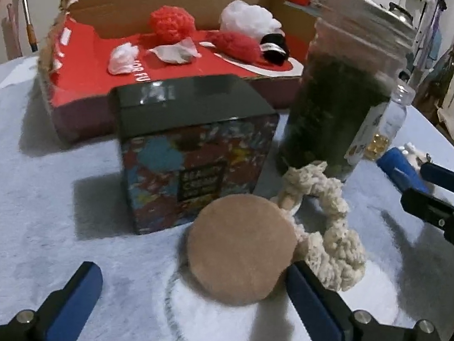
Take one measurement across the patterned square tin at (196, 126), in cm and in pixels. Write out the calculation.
Physical span ~ 6.2 cm
Edges: (189, 77), (209, 202)
Span in the image = sqrt((209 - 189)**2 + (202 - 77)**2) = 127 px
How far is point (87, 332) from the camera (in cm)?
9.5
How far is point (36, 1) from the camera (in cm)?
76.1
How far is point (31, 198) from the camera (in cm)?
13.5
